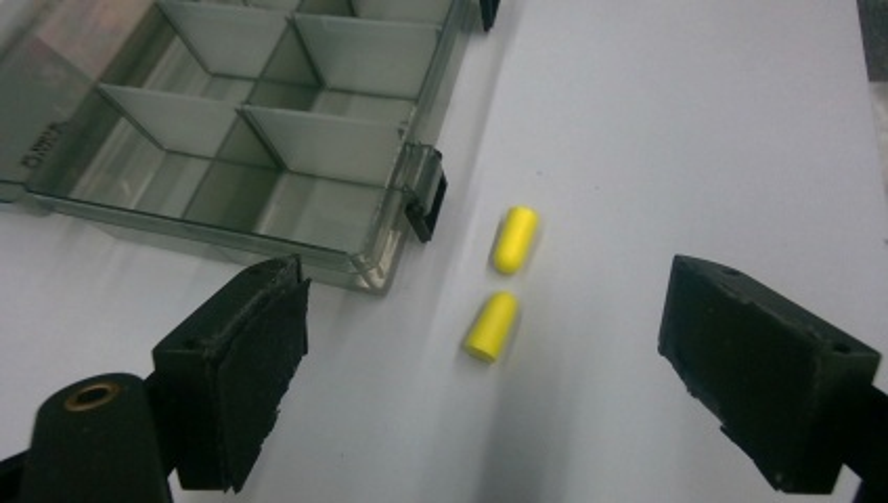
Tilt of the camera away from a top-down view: 24 deg
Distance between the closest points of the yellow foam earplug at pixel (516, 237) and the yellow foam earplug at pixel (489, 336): 1 cm
